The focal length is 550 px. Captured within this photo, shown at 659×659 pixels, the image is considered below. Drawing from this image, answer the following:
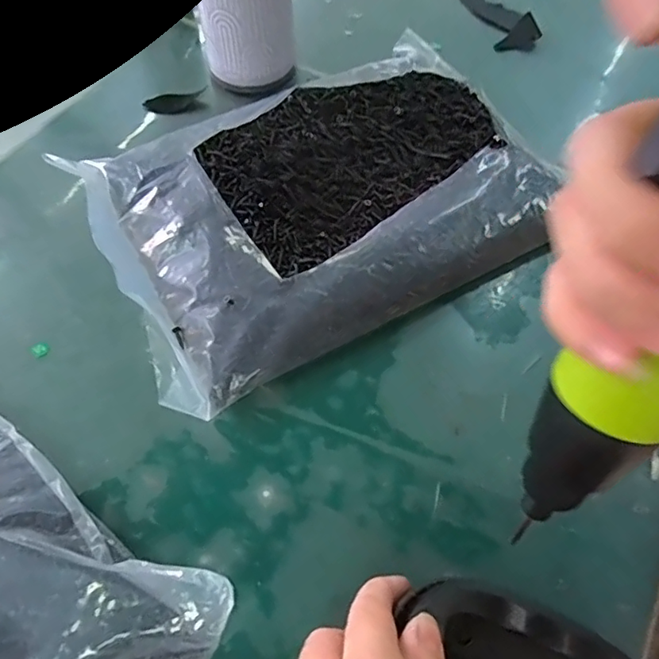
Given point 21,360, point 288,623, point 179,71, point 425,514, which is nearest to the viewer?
point 288,623

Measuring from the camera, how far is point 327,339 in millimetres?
320

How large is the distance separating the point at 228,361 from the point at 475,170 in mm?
207

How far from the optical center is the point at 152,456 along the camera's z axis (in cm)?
30.6

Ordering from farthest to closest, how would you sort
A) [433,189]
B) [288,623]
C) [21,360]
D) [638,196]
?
[433,189] > [21,360] > [288,623] > [638,196]

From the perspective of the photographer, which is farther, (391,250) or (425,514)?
(391,250)

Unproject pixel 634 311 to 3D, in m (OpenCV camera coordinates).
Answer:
(0.073, -0.004, 0.132)

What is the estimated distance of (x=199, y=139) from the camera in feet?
1.248

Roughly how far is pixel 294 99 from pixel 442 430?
270mm

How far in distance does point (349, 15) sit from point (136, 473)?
436 mm

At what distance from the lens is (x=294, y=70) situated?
1.536ft

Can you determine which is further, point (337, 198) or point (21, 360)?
point (337, 198)

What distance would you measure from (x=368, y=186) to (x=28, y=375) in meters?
0.242

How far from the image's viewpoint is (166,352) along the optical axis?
0.311 meters

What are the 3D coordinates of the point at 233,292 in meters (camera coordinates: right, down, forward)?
(-0.056, -0.022, 0.325)

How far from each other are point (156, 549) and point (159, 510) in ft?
0.062

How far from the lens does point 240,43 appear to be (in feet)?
1.345

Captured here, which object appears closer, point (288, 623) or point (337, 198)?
point (288, 623)

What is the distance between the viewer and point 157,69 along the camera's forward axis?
46.6cm

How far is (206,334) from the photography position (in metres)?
0.318

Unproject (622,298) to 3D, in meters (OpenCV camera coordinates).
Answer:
(0.070, -0.007, 0.133)

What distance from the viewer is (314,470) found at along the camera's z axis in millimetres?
304

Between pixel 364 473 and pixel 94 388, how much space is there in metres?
0.164
